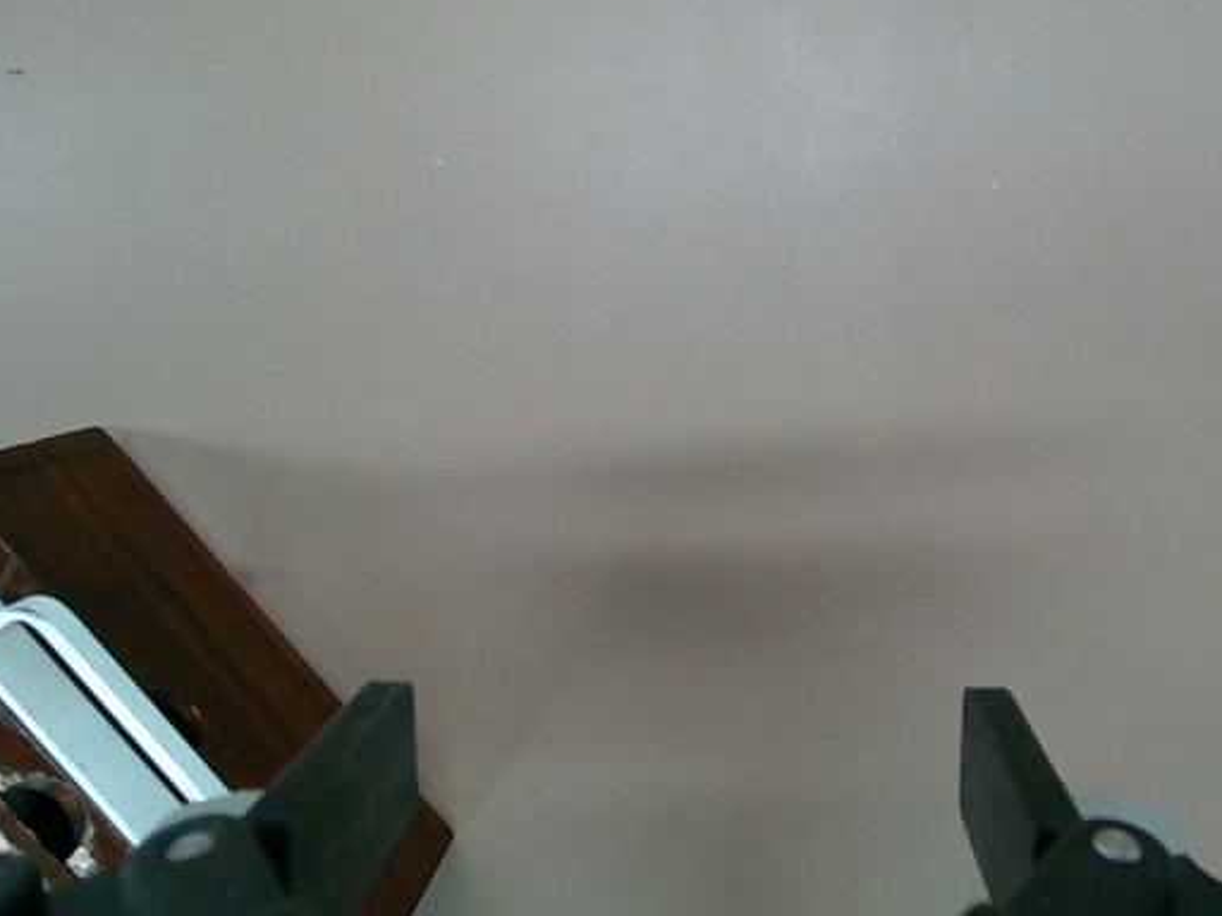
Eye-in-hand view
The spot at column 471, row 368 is 0.0 inches above the table.
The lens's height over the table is 21.9 inches.
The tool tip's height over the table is 15.9 inches.
